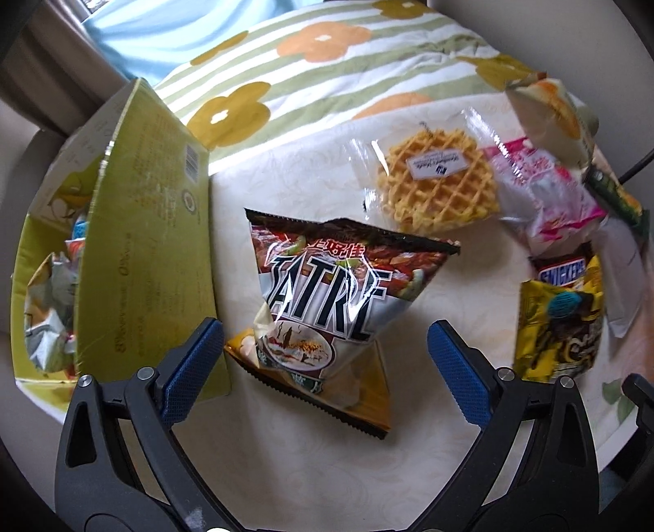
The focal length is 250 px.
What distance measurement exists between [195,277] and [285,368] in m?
0.099

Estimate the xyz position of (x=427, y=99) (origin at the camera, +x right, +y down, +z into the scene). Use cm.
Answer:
(17.9, -26.7, 36.2)

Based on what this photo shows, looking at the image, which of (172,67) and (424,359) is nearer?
(424,359)

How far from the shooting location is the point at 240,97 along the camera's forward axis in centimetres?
54.1

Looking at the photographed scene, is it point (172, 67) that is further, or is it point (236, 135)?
point (172, 67)

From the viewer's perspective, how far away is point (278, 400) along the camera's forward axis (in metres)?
0.156

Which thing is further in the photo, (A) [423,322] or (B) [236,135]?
(B) [236,135]

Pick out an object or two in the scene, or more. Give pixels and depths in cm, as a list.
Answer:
- cream bedsheet (311, 458): 13.7 cm
- red-and-white chip bag (327, 287): 10.8 cm
- bagged waffle (442, 180): 14.6 cm
- yellow-green carton (143, 246): 11.0 cm
- yellow packet (360, 393): 11.4 cm

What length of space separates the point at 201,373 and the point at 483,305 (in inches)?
6.66

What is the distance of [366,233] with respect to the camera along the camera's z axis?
0.120 m

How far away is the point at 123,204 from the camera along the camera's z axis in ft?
0.320

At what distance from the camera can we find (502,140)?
6.97 inches

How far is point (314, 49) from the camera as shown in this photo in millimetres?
550

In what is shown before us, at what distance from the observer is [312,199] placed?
19.6 centimetres

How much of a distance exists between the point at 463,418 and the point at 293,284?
0.484ft

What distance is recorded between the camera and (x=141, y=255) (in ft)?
0.350

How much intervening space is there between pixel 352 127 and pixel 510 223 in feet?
0.521

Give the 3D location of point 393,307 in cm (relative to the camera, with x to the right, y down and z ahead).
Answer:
(2.8, 2.4, 10.1)
